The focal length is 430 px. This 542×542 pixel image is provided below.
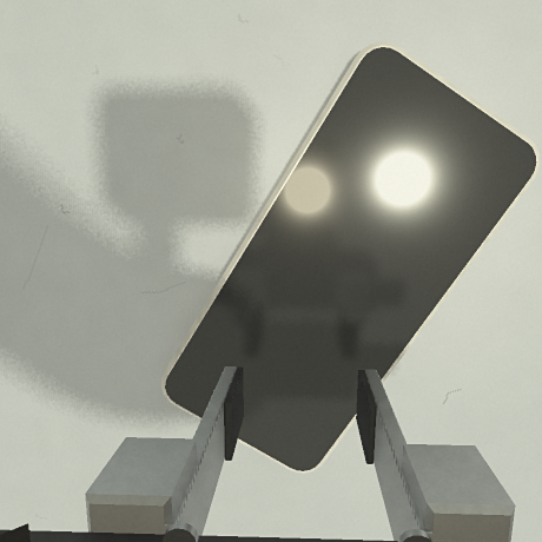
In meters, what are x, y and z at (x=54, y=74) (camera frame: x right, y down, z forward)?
(-0.070, -0.064, 0.145)

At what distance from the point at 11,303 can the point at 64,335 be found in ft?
0.07

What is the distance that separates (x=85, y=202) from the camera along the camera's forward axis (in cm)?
15.4

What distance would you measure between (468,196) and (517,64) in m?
0.04

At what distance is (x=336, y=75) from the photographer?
0.455ft

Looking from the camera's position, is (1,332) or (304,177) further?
(1,332)

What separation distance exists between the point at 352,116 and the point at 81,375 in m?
0.14

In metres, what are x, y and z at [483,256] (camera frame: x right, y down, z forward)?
(0.075, -0.005, 0.148)

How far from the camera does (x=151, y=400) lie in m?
0.17

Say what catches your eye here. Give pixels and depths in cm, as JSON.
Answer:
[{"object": "phone", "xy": [352, 253], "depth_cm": 14.2}]

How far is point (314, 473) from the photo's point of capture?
17.1 cm

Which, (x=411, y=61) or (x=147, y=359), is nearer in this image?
(x=411, y=61)

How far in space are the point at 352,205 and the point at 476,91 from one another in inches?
2.14

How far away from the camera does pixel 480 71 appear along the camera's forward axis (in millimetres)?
135

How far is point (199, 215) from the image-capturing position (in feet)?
0.50

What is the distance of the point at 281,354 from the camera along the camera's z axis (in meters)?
0.15

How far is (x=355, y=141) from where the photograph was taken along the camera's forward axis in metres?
0.14

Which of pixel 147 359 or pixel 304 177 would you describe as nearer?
pixel 304 177
